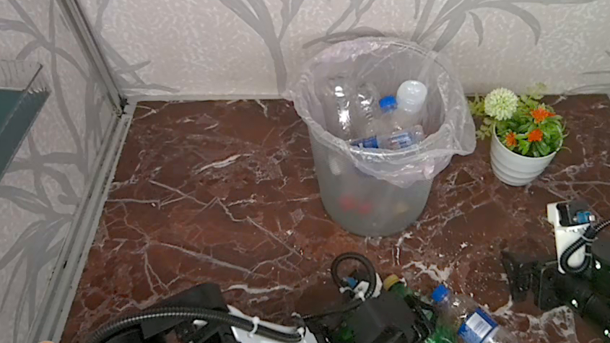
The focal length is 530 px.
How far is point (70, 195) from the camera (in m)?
1.086
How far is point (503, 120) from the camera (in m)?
1.023
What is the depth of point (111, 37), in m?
1.129
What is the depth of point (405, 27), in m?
1.128
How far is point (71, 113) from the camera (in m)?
1.096
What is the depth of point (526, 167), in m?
1.020
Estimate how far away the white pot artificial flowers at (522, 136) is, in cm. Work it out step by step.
Edges: (506, 87), (538, 184)
Physical size ≈ 21.0 cm
Size in the image = √((538 − 506)² + (184 − 87)²) = 102 px
Depth = focal length × physical size ÷ size in the image = 530 × 21.0 ÷ 102 = 109.1 cm
